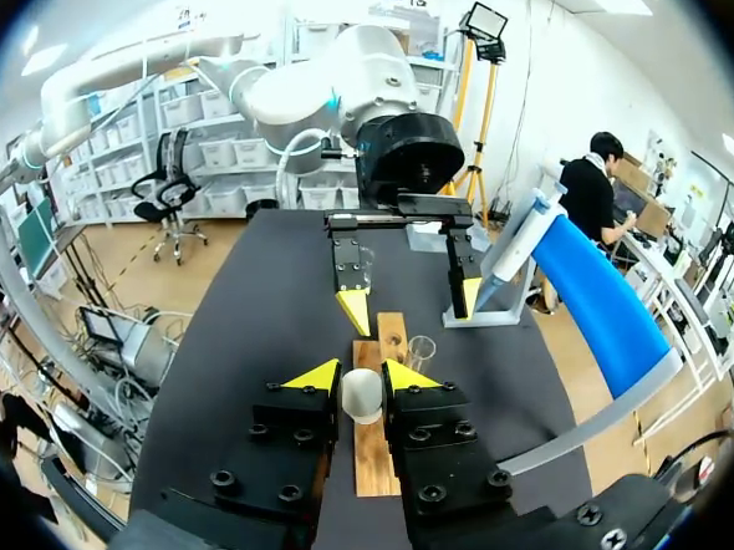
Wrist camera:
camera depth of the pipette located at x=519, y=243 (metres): 0.28
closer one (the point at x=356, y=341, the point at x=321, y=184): point at x=356, y=341
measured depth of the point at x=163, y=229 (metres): 2.00
